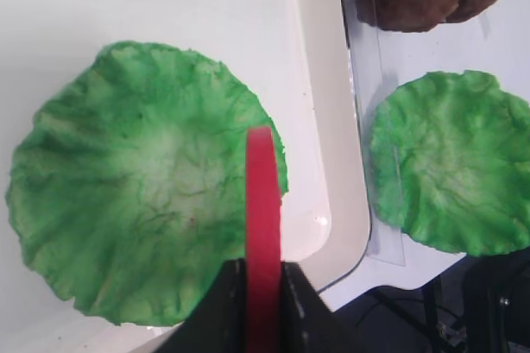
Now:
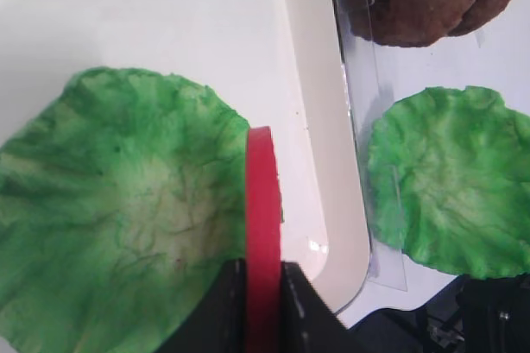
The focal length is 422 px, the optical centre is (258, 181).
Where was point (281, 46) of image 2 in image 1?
[291, 30]
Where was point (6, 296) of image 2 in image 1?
[42, 238]
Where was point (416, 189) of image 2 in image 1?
[416, 170]
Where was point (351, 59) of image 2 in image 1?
[357, 44]
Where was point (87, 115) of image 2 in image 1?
[115, 83]
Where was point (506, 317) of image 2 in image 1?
[506, 302]
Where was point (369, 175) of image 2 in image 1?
[372, 156]
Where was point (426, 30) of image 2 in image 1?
[425, 15]
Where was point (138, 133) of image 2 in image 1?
[158, 102]
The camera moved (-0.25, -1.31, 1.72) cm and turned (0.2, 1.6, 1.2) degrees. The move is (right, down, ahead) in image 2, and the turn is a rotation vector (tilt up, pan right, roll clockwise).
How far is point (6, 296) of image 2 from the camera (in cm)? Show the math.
Same point in image 1: (42, 238)
Lens distortion: small
With the camera's turn undone = (42, 238) rotated by (-0.2, -1.6, -1.2) degrees = (28, 245)
Shift in y = 245 - 296 = -51 px
Pixels from centre = 245 - 181 = 64 px
Depth = (focal length × move down - pixels from centre × move ahead) / shift = (422 × (-1.31) - 64 × 1.72) / (-51) = (-552.82 - 110.08) / (-51) = -662.9 / (-51) = 13.0 cm
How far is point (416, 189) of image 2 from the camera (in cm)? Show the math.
Same point in image 1: (416, 170)
Lens distortion: small
With the camera's turn undone = (416, 170) rotated by (-0.2, -1.6, -1.2) degrees = (402, 168)
Shift in y = 168 - 189 = -21 px
Pixels from centre = 168 - 181 = -13 px
Depth = (focal length × move down - pixels from centre × move ahead) / shift = (422 × (-1.31) - (-13) × 1.72) / (-21) = (-552.82 - (-22.36)) / (-21) = -530.46 / (-21) = 25.3 cm
